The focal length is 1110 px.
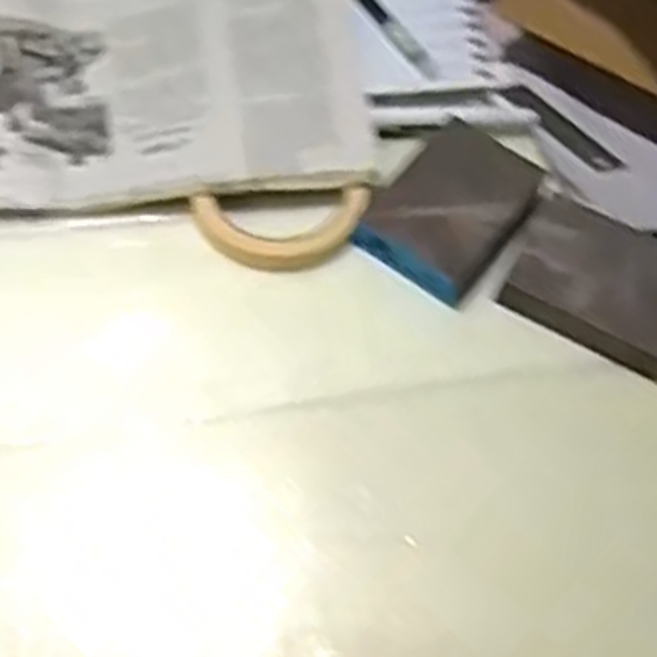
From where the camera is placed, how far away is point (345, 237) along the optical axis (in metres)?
0.627

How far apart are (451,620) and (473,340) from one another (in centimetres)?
15.3

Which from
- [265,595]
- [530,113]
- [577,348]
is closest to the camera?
[265,595]

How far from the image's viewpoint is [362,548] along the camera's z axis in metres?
0.558

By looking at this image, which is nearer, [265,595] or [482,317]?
[265,595]

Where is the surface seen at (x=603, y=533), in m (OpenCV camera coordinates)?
(0.141, 0.105, 0.572)

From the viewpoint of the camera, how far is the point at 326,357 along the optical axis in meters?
0.604

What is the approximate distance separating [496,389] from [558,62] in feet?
0.746

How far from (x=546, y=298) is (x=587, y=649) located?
0.186 meters

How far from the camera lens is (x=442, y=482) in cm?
57.5

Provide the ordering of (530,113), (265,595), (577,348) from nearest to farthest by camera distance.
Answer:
(265,595), (577,348), (530,113)

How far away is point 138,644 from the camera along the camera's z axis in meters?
0.535

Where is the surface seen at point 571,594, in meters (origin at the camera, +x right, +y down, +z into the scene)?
(0.121, 0.133, 0.557)

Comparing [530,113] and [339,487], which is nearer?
[339,487]

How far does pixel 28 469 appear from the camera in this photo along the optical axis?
56.2 centimetres

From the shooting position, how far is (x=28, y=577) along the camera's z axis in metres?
0.544

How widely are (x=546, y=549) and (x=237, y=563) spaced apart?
15.7 centimetres

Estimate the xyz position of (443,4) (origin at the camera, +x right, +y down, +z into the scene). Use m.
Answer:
(0.072, -0.202, 0.703)

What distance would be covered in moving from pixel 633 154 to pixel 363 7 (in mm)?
187

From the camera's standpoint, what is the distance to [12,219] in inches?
24.81

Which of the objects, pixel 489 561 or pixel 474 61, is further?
pixel 474 61

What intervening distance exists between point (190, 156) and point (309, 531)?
9.09 inches

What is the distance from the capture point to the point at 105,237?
62.6 centimetres
